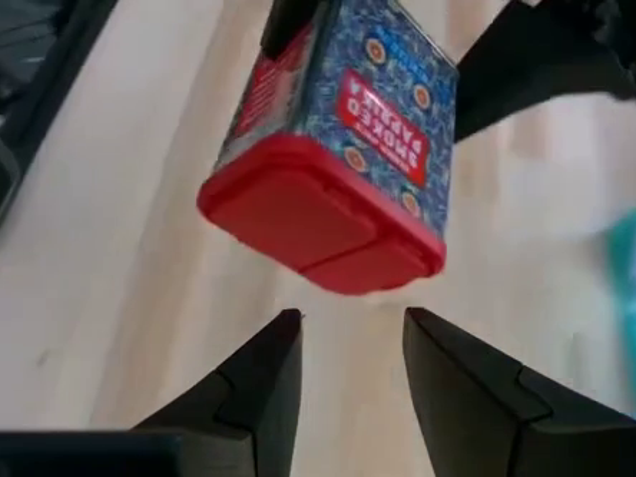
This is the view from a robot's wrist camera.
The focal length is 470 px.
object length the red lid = 61mm.
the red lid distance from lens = 121mm.
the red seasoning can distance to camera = 115mm.
